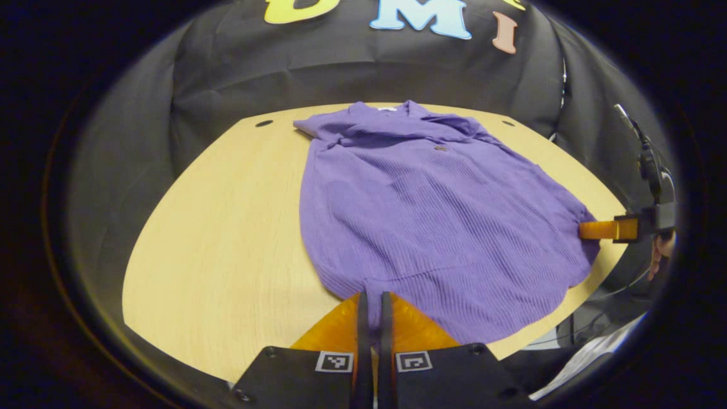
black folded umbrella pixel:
black folded umbrella not visible
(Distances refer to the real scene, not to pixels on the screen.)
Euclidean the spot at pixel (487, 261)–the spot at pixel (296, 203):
22.4 cm
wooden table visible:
yes
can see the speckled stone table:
no
